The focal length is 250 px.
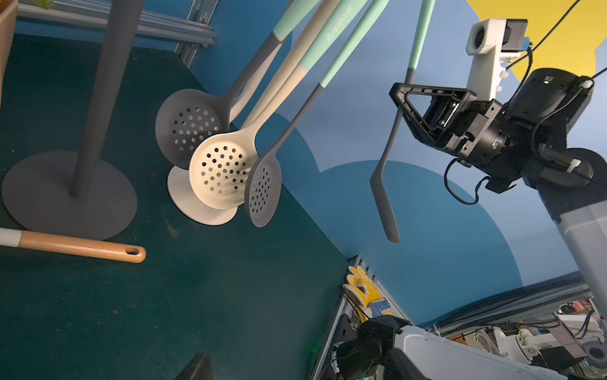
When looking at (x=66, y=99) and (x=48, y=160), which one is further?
(x=66, y=99)

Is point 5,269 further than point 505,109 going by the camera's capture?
No

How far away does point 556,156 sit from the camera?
0.318 metres

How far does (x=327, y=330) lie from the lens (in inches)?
20.08

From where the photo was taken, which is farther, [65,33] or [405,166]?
[405,166]

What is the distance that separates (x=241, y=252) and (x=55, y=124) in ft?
1.074

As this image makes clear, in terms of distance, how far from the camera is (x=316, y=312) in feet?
1.695

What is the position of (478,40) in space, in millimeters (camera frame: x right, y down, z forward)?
(212, -168, 329)

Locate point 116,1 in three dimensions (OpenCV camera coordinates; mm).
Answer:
(-138, -129, 197)

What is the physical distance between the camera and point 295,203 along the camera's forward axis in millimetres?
671

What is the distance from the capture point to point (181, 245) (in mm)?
398

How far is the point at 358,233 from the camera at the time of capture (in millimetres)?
726

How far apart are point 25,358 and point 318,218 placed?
2.024 ft

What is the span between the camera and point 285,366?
40.6 centimetres

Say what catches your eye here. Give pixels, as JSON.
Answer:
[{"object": "held skimmer", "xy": [384, 205]}]

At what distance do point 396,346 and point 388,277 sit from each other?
0.370 m

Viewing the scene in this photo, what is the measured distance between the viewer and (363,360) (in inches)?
15.99

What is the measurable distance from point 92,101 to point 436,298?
827 millimetres
